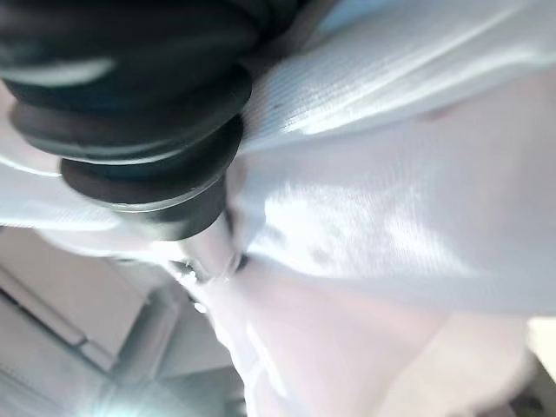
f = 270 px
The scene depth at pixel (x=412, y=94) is 6.7 cm.
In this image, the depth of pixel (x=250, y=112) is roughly 7.0 cm.
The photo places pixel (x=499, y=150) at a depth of 7.9 cm.
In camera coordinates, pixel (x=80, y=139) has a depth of 6.2 cm.
